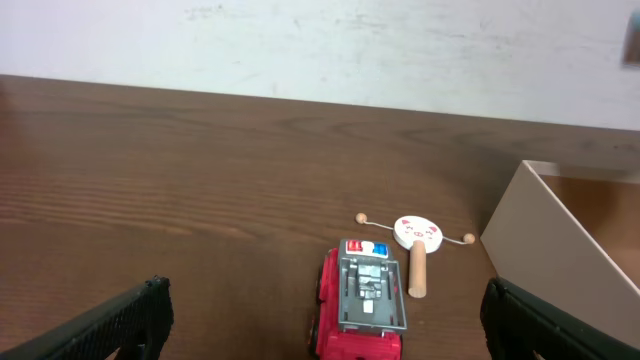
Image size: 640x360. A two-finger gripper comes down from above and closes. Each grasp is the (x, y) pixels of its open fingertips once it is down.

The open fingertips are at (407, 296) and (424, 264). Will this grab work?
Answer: No

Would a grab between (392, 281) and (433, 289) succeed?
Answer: No

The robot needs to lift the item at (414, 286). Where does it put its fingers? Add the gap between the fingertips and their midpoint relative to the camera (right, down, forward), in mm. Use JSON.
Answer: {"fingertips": [[395, 254], [433, 264]], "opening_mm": 37, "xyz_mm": [90, 77, 317]}

